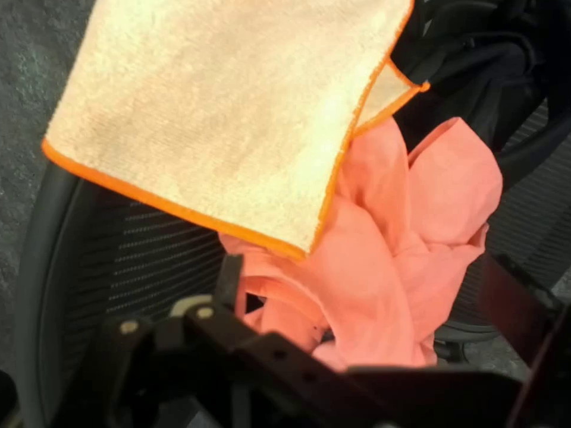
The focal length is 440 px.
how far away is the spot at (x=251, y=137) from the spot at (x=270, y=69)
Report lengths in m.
0.035
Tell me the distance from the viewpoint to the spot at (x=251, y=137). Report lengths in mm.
215
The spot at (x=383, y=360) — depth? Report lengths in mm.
274
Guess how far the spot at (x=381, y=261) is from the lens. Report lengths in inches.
10.5
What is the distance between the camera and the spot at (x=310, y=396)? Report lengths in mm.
80
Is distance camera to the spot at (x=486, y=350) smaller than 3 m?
Yes.
